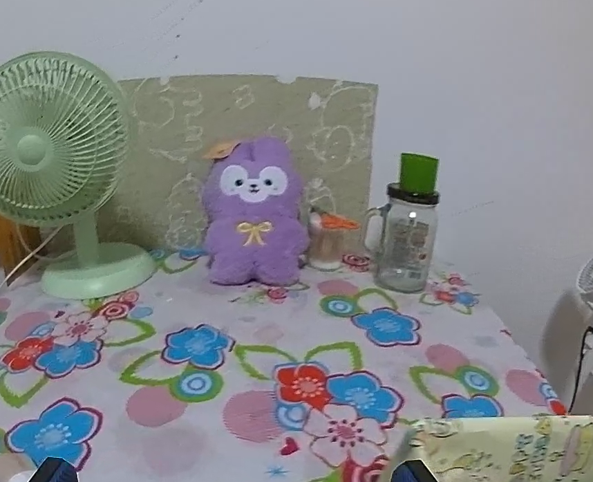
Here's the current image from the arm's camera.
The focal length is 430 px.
**Give the 3D distance separating the spot at pixel (x=106, y=225) and the spot at pixel (x=321, y=81). Use a full sentence.**
The actual distance between the spot at pixel (x=106, y=225) and the spot at pixel (x=321, y=81) is close to 42.2 cm.

**Is the camera closer to the spot at pixel (x=106, y=225) than to the spot at pixel (x=180, y=16)? (yes/no)**
no

**Which of these two is further from the camera: the spot at pixel (x=97, y=360), the spot at pixel (x=135, y=252)? Use a full sentence.**
Given the spot at pixel (x=97, y=360) and the spot at pixel (x=135, y=252), the farther one from the lens is the spot at pixel (x=135, y=252).

**Would you say the spot at pixel (x=321, y=81) lies more than 200 cm from where the camera is? (yes/no)**
no

**How far into the scene is the spot at pixel (x=97, y=61), counting from the camera? Use a full sentence.**
Along the camera's viewing axis, the spot at pixel (x=97, y=61) is 58.7 cm out.

**distance camera the spot at pixel (x=202, y=13)
Use a full sentence.**
The picture puts the spot at pixel (x=202, y=13) at a depth of 58.2 cm.

